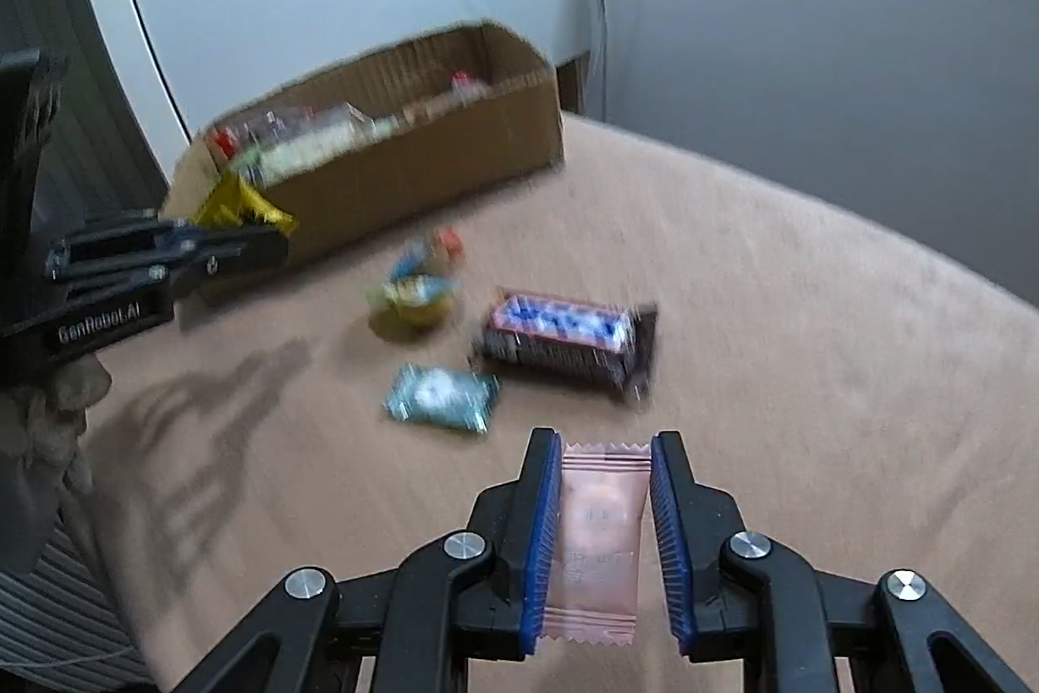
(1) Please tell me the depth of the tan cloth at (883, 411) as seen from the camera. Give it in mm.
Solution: 196 millimetres.
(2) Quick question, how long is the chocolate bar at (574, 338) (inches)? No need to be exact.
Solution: 3 inches.
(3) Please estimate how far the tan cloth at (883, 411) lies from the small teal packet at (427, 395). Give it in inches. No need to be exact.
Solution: 8 inches.
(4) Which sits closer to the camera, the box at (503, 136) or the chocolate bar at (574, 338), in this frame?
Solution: The chocolate bar.
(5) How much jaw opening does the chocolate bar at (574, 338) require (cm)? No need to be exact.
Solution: 3 centimetres.
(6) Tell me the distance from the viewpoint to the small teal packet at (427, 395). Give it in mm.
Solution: 211 millimetres.
